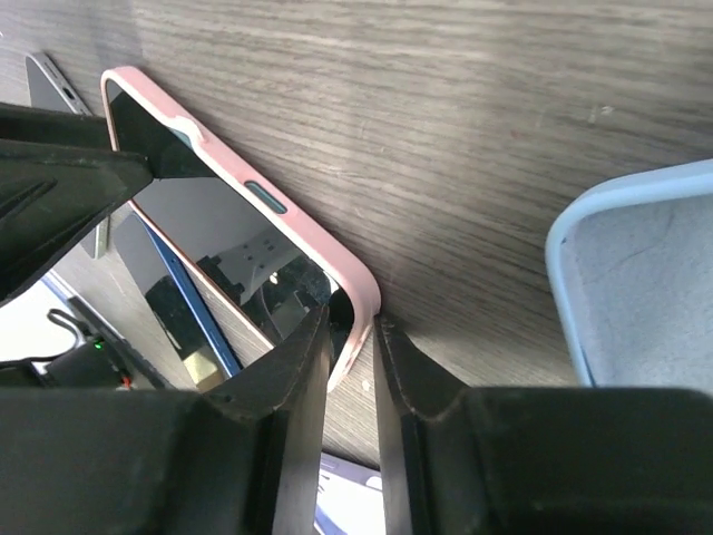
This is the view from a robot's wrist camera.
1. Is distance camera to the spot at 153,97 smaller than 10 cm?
No
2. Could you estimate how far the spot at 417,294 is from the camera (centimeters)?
Its depth is about 13.4 cm.
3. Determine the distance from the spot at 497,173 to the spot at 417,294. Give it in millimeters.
Close to 48 mm.
